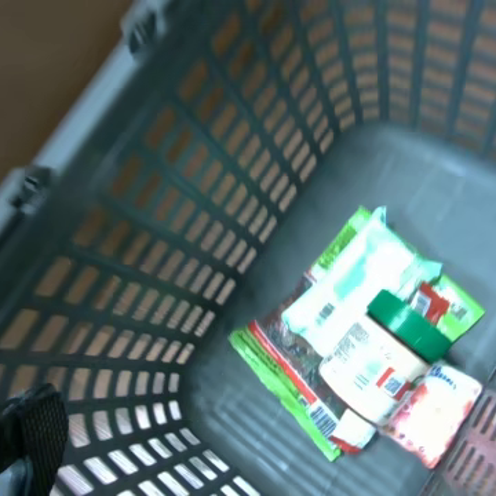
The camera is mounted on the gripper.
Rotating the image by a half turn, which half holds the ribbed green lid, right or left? left
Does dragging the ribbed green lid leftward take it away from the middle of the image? no
